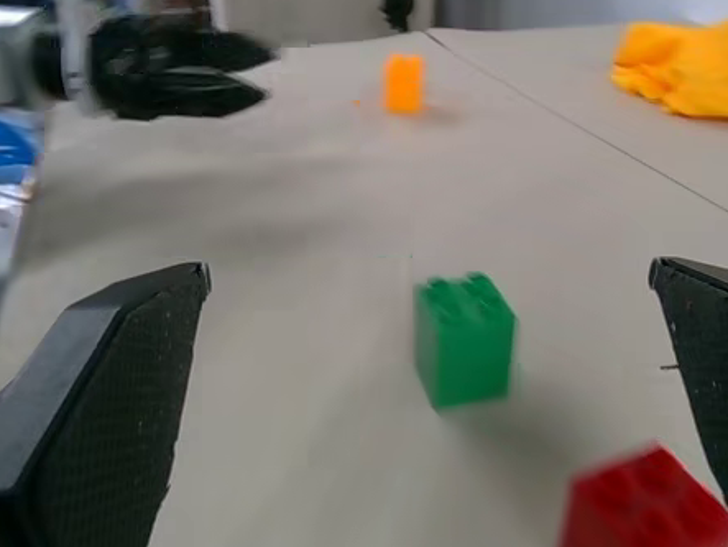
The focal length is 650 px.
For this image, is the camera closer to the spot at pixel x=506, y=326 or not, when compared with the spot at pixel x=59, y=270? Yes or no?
Yes

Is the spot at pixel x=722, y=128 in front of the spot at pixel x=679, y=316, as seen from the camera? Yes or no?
No

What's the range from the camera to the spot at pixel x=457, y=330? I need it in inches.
~9.2 inches

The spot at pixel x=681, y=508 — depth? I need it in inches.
~6.3 inches

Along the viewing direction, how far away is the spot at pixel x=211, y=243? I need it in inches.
~14.1 inches

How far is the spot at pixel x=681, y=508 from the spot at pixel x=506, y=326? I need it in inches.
~3.5 inches

